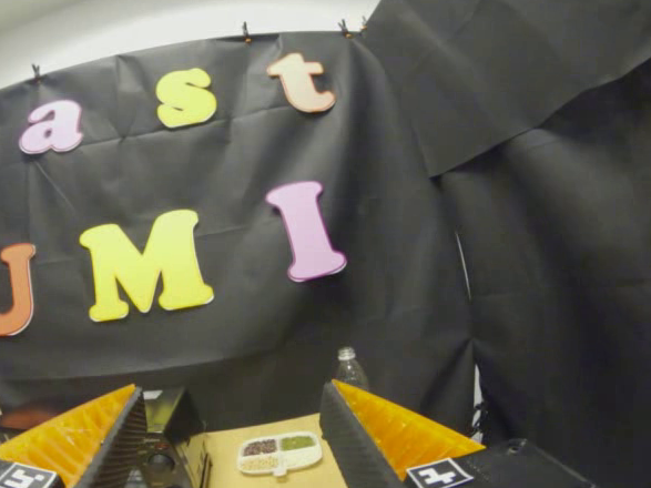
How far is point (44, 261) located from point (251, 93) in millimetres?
892

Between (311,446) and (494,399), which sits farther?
(494,399)

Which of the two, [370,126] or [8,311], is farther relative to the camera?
[370,126]

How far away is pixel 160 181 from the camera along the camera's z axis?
92.8cm

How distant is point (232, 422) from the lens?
81.2 cm

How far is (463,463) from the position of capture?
0.076 metres

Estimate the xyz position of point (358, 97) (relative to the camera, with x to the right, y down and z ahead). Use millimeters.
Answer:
(144, -574, 1150)

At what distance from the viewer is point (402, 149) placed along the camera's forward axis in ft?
3.724

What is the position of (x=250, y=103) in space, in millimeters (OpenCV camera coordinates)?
(-222, -522, 1063)

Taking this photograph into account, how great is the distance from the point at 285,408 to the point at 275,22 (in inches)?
65.39

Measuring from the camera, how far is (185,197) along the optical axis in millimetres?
943

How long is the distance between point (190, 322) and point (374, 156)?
79.1 centimetres

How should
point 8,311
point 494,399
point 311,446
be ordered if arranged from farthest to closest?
point 494,399, point 8,311, point 311,446

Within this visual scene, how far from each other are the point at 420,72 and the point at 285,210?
68.8cm

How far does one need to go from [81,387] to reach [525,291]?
3.918ft

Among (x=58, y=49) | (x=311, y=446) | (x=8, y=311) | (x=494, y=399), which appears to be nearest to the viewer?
(x=311, y=446)

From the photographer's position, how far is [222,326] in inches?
34.01

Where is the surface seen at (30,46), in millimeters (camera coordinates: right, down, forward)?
(-1396, -1217, 1068)

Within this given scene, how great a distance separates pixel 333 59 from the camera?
1.193 metres

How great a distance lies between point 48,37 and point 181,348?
72.99 inches

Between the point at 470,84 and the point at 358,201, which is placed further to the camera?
the point at 358,201

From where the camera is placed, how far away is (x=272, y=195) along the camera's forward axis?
98.7 centimetres

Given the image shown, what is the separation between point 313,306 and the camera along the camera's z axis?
3.084 ft
